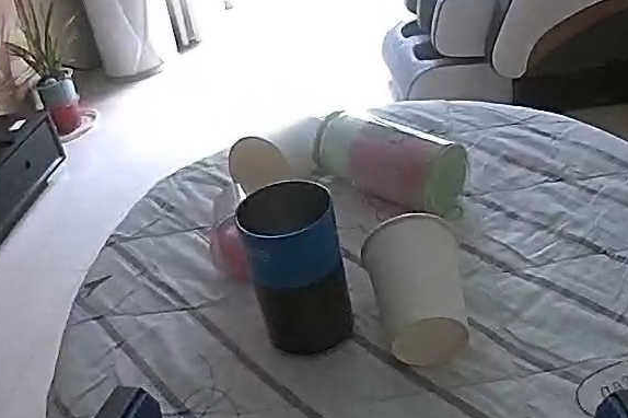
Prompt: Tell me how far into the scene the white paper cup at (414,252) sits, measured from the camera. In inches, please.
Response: Around 18.2 in.

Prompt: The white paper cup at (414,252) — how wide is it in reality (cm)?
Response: Around 5.8 cm.

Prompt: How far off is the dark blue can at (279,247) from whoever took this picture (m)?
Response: Around 0.419 m.

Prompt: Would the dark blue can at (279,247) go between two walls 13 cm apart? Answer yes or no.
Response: Yes.

